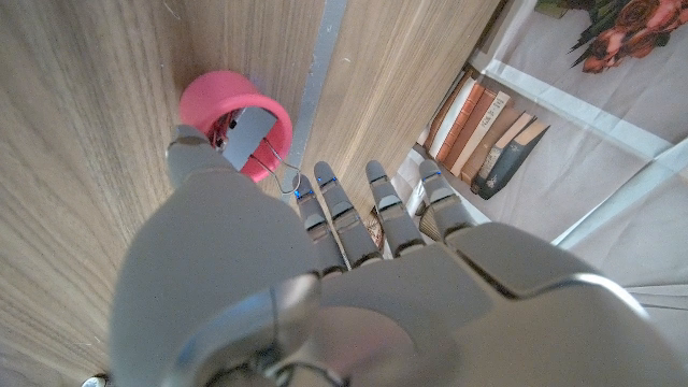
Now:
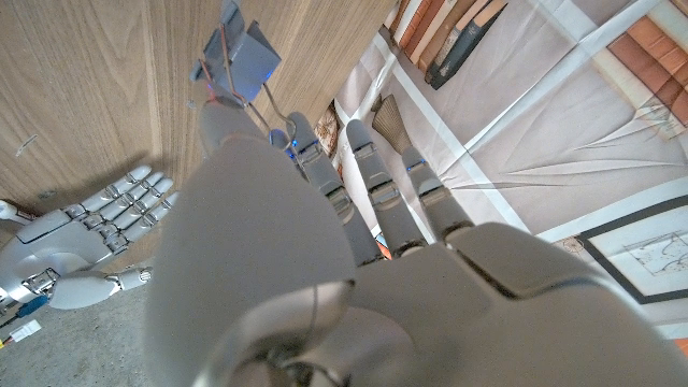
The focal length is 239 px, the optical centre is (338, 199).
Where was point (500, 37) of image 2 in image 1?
[550, 153]
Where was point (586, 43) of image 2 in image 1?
[664, 160]
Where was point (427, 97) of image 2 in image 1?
[477, 206]
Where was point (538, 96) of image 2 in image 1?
[617, 209]
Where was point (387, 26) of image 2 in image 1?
[420, 143]
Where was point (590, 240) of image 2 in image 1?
out of view
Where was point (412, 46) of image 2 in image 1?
[450, 161]
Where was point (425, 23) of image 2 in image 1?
[460, 142]
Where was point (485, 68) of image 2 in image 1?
[540, 181]
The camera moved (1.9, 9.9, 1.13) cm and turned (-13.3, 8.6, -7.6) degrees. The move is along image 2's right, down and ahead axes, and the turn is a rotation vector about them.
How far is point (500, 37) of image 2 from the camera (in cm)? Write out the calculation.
Same point in image 1: (550, 153)
Lens distortion: small, but non-square pixels can throw off triangulation
Estimated depth ≈ 30.4 cm
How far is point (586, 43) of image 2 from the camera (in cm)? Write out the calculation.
Same point in image 1: (664, 160)
Lens distortion: small, but non-square pixels can throw off triangulation
Estimated depth ≈ 25.5 cm
